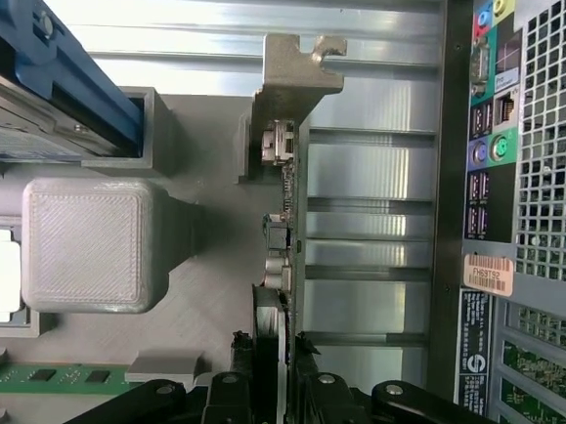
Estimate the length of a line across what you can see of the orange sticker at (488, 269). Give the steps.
Physical size ≈ 1.7 cm
Edges: (486, 291), (490, 256)
Size in the image = sqrt((490 - 486)^2 + (291 - 256)^2) = 35 px
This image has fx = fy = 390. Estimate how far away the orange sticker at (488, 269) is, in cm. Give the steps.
Depth = focal length * physical size / size in the image = 390 * 1.7 / 35 = 18.9 cm
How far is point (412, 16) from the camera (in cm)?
22.2
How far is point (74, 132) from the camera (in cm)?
13.5
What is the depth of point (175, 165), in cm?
21.7
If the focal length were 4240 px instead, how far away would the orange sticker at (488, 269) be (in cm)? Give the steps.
Depth = focal length * physical size / size in the image = 4240 * 1.7 / 35 = 205.9 cm
